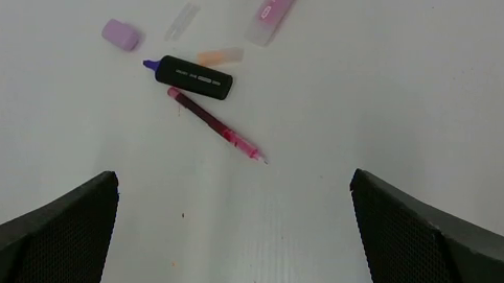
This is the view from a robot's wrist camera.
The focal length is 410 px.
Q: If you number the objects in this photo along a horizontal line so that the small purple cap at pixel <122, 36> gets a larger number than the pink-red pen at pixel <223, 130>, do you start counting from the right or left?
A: right
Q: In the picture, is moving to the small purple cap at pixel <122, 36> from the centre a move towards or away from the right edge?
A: away from
